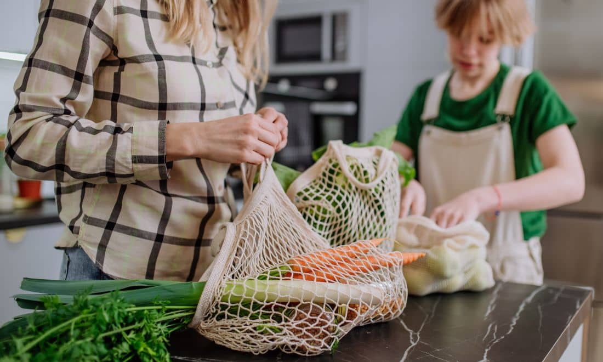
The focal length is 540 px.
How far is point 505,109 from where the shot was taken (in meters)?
1.46

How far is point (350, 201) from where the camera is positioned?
843 mm

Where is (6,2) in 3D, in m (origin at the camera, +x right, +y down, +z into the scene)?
(-0.53, -0.32, 0.98)

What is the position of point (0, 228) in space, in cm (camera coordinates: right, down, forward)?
(-85, 13, 153)

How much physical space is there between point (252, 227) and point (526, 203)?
0.82m

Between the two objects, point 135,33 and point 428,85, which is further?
point 428,85

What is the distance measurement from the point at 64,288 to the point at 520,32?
125cm

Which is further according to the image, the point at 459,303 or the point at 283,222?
the point at 459,303

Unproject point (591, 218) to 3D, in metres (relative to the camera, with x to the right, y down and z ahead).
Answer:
(1.17, 0.15, 2.18)

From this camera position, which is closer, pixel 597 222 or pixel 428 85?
pixel 428 85

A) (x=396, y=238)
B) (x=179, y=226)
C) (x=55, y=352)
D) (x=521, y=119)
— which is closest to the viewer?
(x=55, y=352)

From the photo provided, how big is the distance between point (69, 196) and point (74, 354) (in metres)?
0.36

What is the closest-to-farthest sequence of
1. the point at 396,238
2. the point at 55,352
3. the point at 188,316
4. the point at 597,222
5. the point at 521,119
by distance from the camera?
the point at 55,352
the point at 188,316
the point at 396,238
the point at 521,119
the point at 597,222

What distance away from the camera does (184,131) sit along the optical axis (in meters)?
0.72

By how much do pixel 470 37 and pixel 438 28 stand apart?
0.38 feet

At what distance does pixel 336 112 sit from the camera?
3037 millimetres

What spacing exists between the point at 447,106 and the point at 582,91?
92cm

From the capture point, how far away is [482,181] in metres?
1.55

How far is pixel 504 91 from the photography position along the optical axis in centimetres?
146

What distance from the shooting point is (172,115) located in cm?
81

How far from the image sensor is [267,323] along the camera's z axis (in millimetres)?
656

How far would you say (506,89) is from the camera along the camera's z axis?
4.79ft

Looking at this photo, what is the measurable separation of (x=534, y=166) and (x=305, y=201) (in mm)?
901
